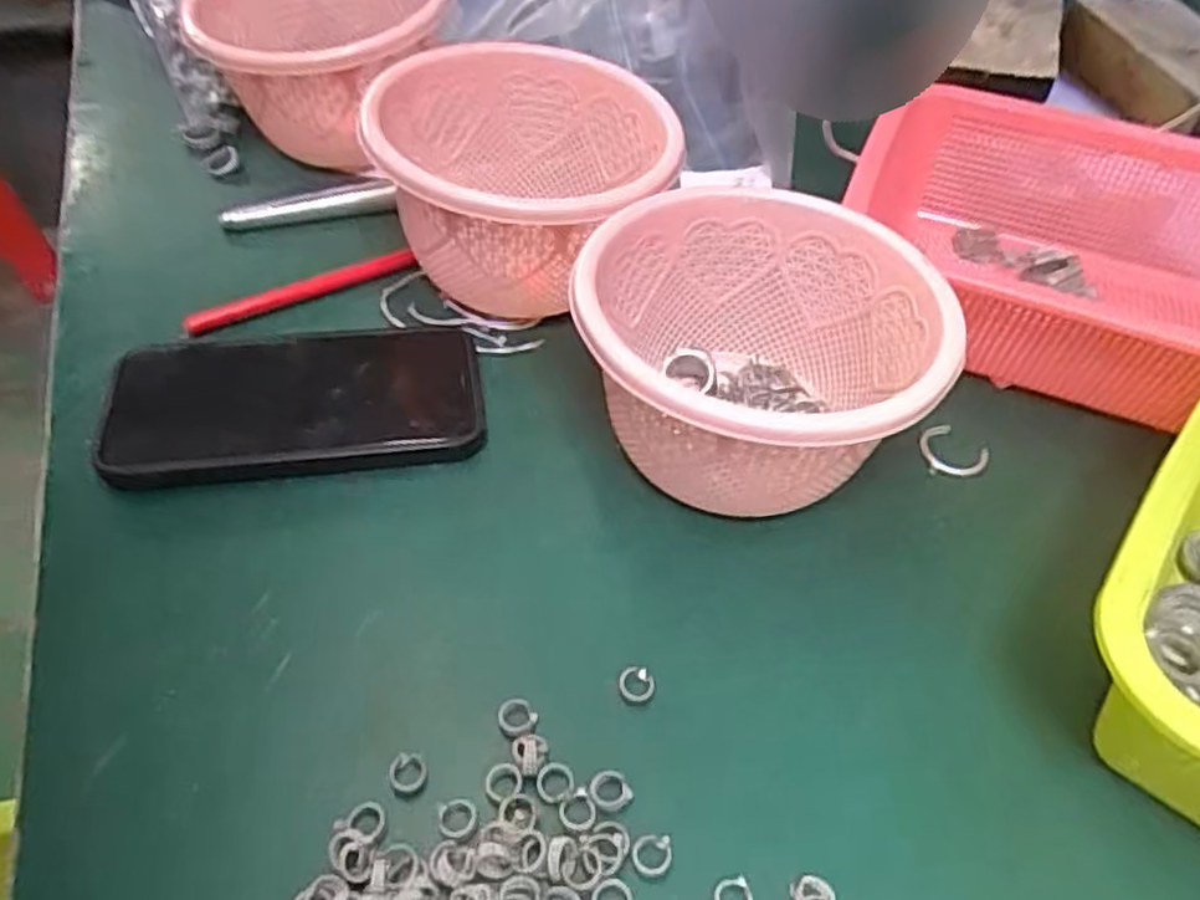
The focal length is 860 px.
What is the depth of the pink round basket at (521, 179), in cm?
42.7
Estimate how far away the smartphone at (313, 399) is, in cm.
38.5
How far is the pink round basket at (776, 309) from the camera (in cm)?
36.1
